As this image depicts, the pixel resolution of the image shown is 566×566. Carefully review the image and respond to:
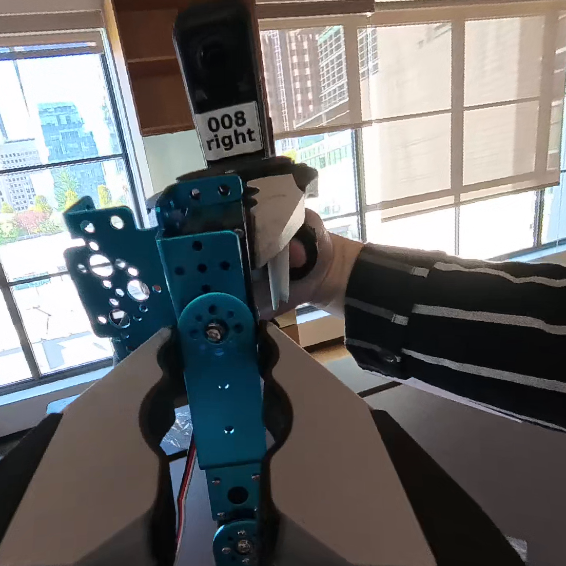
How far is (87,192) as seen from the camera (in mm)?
3322

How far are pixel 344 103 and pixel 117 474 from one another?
4424mm

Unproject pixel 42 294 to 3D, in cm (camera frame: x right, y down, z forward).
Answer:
(-198.1, 10.3, 318.4)

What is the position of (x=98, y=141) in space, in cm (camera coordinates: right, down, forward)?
(-146.6, -105.9, 332.0)

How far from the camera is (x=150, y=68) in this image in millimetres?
3032

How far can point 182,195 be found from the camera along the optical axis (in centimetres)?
14.5

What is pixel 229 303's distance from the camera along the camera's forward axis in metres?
0.127

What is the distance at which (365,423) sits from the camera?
0.090 meters

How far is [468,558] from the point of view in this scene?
62 millimetres

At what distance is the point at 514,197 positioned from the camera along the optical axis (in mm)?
5404

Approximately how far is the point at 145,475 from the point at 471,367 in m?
0.253

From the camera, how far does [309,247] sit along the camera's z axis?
9.12 inches

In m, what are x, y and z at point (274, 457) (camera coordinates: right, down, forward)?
(-0.002, 0.035, 0.077)

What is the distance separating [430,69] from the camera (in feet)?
15.217
